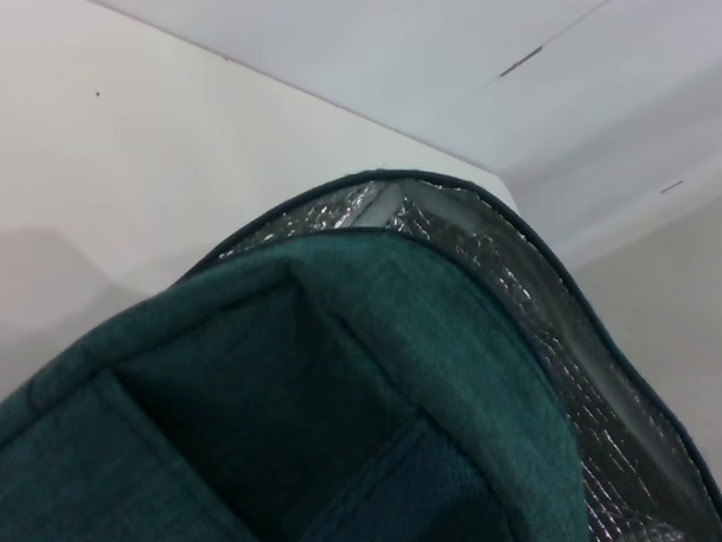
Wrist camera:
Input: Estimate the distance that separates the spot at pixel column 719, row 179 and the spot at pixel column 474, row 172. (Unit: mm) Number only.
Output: 780
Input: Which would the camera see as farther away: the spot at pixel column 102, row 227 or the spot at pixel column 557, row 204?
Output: spot at pixel column 557, row 204
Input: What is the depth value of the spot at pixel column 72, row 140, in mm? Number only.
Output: 335
